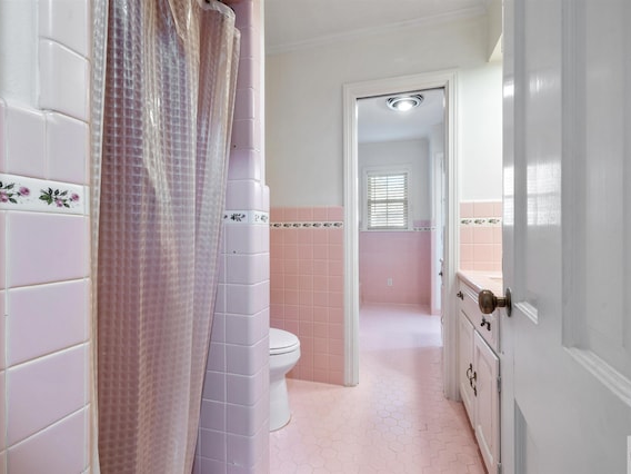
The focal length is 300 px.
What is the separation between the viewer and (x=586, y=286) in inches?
16.0

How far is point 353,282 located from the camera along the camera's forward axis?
215cm

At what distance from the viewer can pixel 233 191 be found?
111 cm

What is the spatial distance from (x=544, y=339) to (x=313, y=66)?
7.29 ft

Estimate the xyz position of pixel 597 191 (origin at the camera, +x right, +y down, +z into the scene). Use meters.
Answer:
(0.34, -0.05, 0.37)

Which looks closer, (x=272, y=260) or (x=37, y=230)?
(x=37, y=230)

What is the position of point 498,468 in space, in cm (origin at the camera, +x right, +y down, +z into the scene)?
(54, 69, 91)

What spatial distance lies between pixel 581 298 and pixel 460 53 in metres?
2.05

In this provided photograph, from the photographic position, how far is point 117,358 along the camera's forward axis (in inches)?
28.6

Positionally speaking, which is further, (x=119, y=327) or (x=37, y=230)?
(x=119, y=327)

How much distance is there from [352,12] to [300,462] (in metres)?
2.53

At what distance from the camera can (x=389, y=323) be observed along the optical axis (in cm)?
364

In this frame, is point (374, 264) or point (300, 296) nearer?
point (300, 296)

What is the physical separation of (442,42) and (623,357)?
2.20 meters

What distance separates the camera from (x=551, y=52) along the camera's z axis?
1.63ft

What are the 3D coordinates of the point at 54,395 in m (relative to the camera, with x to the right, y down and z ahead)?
(-0.37, 0.23, 0.43)

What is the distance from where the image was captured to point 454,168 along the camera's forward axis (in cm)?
197

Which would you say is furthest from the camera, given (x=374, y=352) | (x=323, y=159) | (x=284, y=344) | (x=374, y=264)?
(x=374, y=264)

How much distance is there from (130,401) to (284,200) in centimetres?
170

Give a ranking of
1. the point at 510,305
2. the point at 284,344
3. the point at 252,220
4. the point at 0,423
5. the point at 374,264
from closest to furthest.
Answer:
the point at 0,423 < the point at 510,305 < the point at 252,220 < the point at 284,344 < the point at 374,264

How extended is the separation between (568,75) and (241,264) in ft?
3.15

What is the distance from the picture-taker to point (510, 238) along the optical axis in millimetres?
694

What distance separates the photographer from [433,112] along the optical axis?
3.48 meters
